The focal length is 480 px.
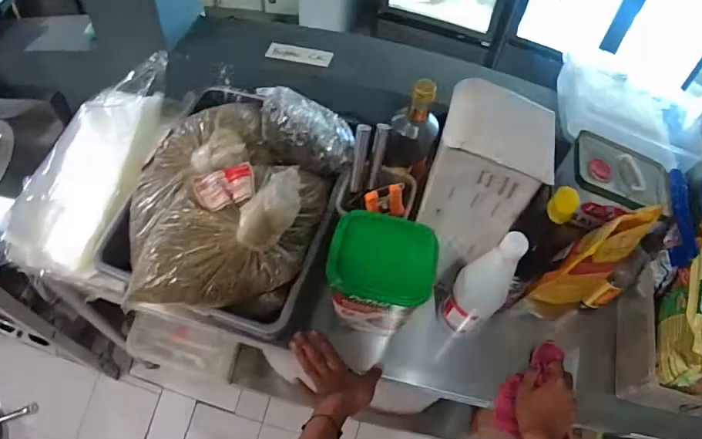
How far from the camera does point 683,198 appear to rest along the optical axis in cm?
64.4

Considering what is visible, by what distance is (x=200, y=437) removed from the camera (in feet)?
4.49

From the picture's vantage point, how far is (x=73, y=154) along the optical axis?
0.75 metres

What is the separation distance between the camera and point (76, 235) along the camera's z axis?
0.67 metres

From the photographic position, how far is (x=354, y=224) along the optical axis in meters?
0.61

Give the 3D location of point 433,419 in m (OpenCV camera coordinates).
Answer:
(0.250, 0.589, 1.307)

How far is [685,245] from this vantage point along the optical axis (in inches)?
25.00

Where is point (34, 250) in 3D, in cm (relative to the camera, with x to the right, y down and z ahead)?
(-53.2, 3.3, 67.3)

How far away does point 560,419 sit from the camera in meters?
0.61

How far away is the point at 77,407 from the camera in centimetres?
138.3

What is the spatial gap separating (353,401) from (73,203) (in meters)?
0.55

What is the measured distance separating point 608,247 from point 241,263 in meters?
0.47

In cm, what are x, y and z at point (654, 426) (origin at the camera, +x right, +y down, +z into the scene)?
(59.1, 37.1, 70.8)

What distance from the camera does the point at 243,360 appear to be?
142.1cm
